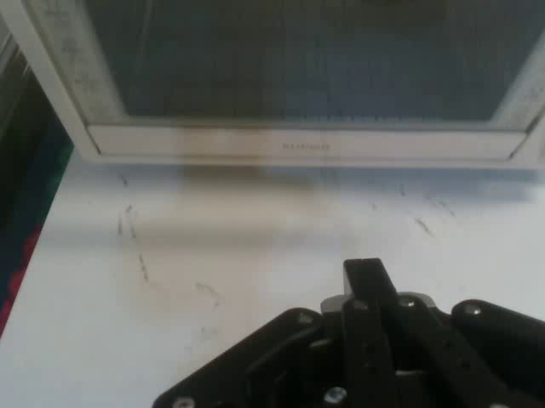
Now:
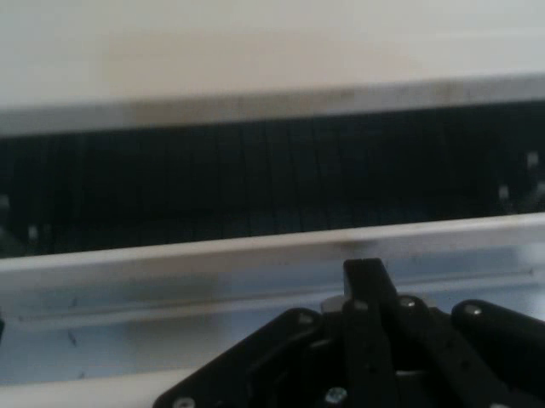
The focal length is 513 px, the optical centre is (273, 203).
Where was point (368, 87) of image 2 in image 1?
out of view
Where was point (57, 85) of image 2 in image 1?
out of view
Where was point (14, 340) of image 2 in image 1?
[79, 174]
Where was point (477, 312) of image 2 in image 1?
on the gripper
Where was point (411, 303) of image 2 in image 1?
on the gripper
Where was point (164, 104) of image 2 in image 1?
out of view
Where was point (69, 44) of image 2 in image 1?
out of view
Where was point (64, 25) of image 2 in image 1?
out of view
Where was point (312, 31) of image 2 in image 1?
out of view
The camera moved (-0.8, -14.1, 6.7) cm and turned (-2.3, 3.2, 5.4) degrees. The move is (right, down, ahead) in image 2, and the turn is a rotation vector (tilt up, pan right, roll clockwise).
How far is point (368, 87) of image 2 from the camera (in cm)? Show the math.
Match in image 1: out of view, so can't triangulate
Depth ~ 19.6 cm
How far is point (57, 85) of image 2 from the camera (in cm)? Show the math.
Match in image 1: out of view, so can't triangulate
Depth ~ 18.8 cm
